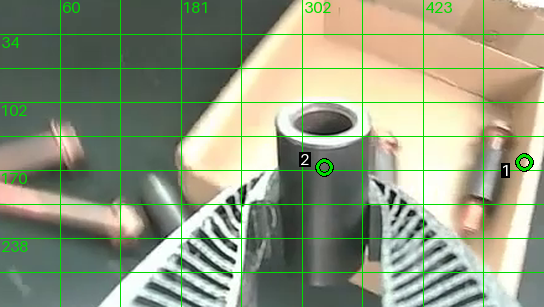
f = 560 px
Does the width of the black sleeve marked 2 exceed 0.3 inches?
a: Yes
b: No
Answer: a
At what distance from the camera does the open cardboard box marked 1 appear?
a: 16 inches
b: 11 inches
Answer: b
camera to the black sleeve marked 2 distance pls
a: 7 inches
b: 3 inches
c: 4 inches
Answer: c
